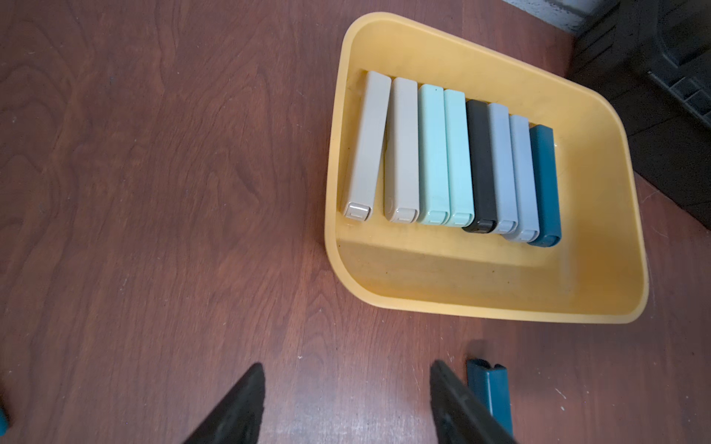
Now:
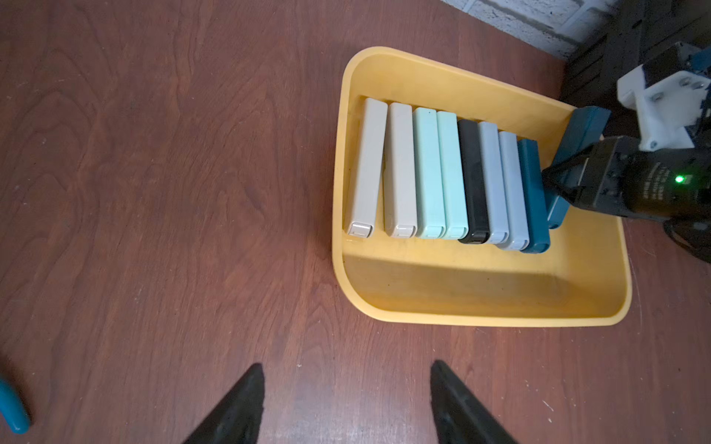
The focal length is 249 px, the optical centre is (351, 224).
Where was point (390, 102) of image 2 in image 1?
[394, 77]
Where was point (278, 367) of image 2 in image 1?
[277, 359]
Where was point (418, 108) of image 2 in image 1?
[424, 85]
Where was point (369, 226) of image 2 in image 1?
[367, 208]
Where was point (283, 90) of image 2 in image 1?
[276, 65]
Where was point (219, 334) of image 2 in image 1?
[213, 326]
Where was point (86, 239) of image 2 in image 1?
[64, 225]
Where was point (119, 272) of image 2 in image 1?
[102, 261]
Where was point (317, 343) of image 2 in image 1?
[319, 333]
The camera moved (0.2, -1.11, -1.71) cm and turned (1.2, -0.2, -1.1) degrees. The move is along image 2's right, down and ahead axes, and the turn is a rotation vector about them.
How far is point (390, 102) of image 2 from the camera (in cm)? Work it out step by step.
In image 1: (394, 77)
Lens distortion: small, but non-square pixels can throw off triangulation
Estimated depth ≈ 29.0 cm
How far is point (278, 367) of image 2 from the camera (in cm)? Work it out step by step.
In image 1: (277, 359)
Lens distortion: small, but non-square pixels can throw off triangulation
Estimated depth ≈ 23.5 cm
